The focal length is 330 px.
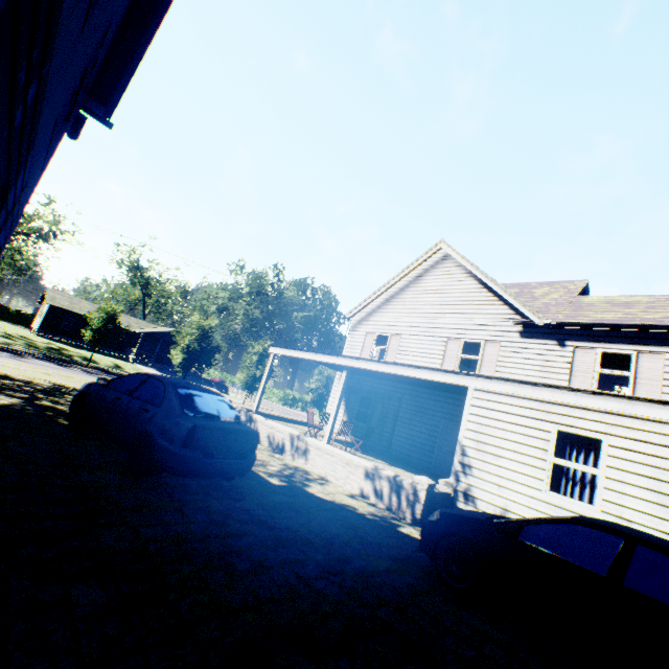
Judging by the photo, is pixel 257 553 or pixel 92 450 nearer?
pixel 257 553

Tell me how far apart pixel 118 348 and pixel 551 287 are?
5271cm

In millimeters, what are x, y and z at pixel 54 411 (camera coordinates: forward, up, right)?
(8141, -1870, -6805)

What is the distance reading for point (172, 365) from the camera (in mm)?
53750

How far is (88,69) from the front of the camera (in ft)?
18.1

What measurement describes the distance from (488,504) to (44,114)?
10.5 metres

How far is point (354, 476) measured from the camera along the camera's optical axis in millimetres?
9125

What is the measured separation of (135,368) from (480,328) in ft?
130

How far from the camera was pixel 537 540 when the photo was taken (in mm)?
4281

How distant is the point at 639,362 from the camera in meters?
11.0

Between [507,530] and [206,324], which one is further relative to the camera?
[206,324]

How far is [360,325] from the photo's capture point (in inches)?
790

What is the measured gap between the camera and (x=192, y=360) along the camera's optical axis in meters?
26.6

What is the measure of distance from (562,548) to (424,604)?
1834mm

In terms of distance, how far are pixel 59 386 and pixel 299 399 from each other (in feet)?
197

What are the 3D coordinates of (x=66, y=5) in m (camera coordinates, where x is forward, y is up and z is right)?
(2.28, 2.24, -1.83)

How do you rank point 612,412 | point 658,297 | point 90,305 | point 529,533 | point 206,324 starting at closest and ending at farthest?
point 529,533 < point 612,412 < point 658,297 < point 206,324 < point 90,305

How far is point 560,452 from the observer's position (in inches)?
307

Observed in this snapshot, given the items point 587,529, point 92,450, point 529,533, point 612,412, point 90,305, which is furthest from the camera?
point 90,305

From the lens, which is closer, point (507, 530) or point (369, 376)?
point (507, 530)

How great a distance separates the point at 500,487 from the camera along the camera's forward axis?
8133mm

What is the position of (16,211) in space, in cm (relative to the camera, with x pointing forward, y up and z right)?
(579, 213, -551)

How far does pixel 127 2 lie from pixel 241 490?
952 cm
